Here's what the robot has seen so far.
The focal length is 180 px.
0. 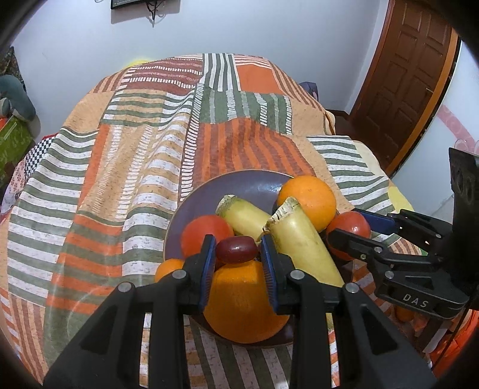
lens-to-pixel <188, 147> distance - 25 cm
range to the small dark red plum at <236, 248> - 11 cm
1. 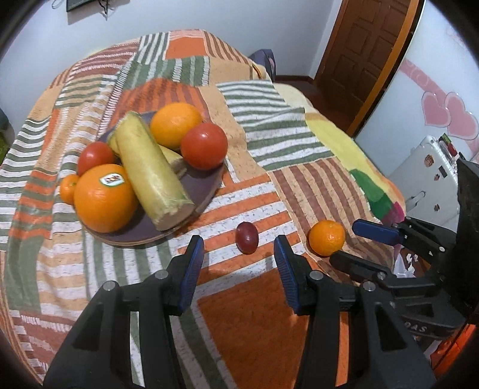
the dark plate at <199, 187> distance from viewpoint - 18 cm
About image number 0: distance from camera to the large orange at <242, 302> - 10 cm
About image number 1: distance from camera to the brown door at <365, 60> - 108 cm
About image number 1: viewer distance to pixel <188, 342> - 10 cm
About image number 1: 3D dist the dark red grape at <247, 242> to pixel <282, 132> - 18 cm
